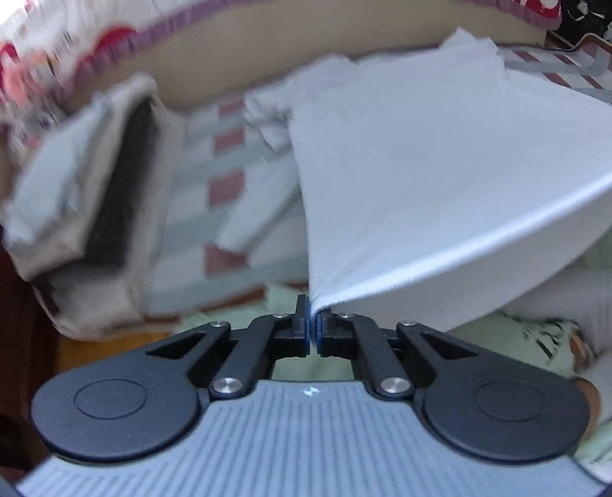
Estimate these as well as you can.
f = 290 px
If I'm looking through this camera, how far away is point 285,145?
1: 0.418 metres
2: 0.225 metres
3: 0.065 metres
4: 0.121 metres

1

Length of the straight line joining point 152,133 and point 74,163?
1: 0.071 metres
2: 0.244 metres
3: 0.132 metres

2

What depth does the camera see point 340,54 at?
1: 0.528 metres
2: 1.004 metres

1

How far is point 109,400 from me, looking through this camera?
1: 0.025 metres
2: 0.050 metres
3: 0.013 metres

2

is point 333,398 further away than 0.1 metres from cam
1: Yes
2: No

2

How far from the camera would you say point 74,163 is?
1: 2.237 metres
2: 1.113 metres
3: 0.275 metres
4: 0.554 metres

3

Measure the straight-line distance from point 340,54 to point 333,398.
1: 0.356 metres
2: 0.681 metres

2

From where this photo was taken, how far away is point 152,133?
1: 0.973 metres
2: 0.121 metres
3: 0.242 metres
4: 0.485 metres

4

